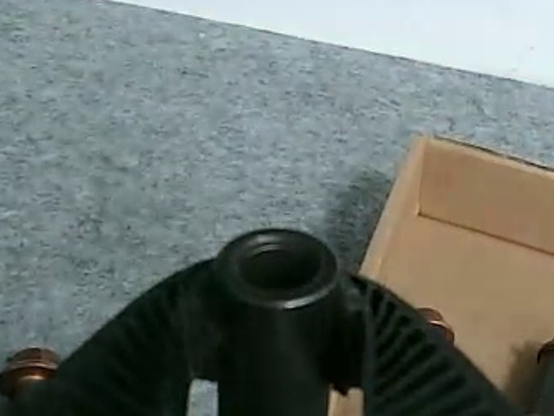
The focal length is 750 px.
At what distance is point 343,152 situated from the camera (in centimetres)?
36.9

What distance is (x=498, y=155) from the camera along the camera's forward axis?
31.2cm

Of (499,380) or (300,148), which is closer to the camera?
(499,380)

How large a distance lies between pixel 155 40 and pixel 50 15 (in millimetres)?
65

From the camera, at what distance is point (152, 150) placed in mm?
351

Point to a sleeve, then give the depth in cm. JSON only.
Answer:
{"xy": [270, 383], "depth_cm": 11.9}

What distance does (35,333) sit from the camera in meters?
0.264

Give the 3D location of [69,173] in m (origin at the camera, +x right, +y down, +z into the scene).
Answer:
(-0.090, -0.015, 0.331)

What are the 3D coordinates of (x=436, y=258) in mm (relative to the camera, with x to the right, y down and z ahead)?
(67, 21, 314)

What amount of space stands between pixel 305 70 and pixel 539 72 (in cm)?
14.7

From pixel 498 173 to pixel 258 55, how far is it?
0.584 ft

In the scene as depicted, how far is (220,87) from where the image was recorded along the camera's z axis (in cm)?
40.1

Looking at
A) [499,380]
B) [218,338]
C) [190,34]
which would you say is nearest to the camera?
[218,338]

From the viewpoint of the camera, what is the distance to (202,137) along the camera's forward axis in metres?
0.363

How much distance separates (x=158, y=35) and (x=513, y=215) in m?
0.232

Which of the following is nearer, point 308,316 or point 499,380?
point 308,316

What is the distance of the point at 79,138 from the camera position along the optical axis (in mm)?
350

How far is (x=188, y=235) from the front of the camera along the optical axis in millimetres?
309
